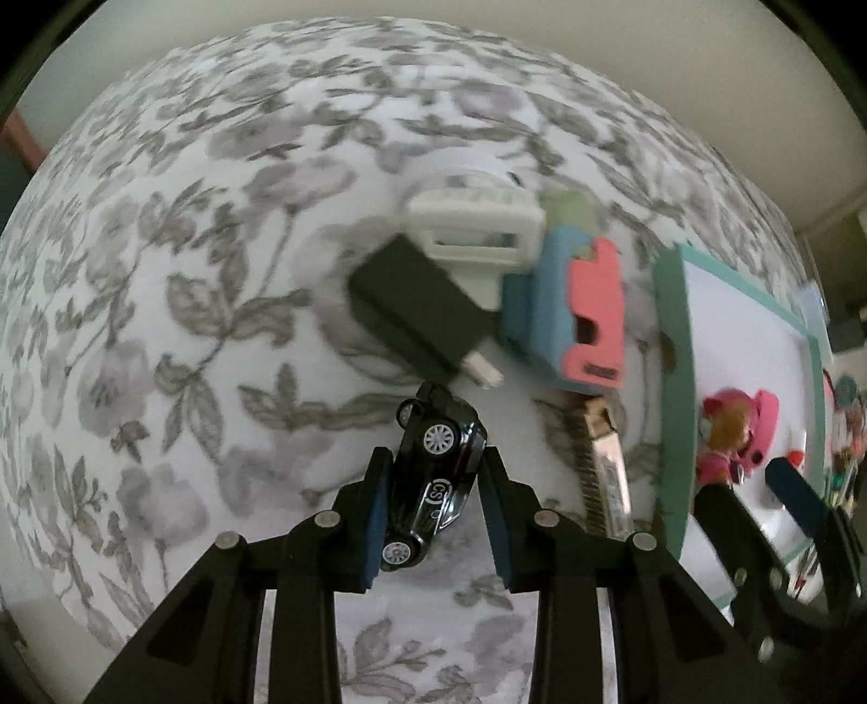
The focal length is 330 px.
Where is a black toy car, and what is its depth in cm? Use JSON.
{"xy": [444, 441], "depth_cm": 9.8}
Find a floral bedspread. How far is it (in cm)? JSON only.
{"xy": [191, 379], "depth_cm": 12.5}
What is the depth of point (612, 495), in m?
0.12
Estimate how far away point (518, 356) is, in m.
0.14
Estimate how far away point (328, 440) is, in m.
0.13
